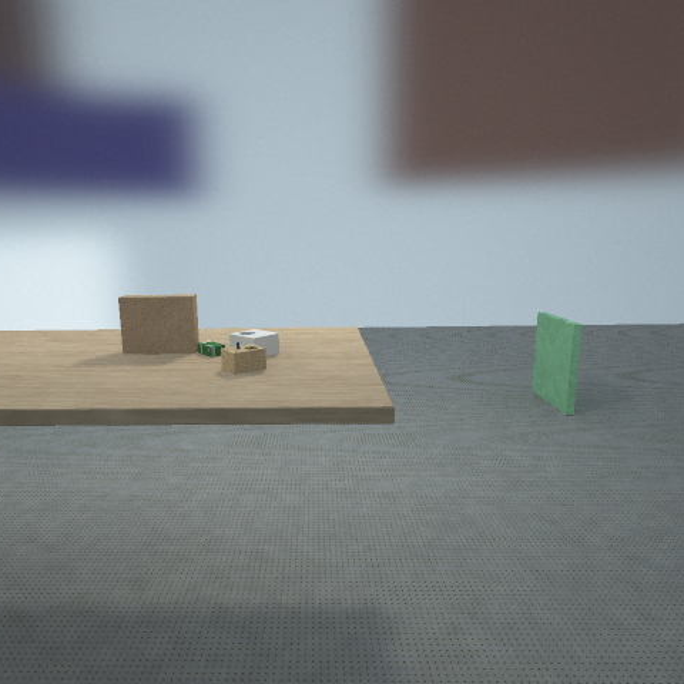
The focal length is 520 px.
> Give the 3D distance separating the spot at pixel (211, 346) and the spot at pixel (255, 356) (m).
0.176
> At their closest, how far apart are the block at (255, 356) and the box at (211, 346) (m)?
0.115
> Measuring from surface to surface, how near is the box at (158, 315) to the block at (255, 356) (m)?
0.178
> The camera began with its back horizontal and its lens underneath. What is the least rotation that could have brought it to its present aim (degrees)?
78
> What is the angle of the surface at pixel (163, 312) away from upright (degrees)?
0
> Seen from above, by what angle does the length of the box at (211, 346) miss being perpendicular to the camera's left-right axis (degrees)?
44
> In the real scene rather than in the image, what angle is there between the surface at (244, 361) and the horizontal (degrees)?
90
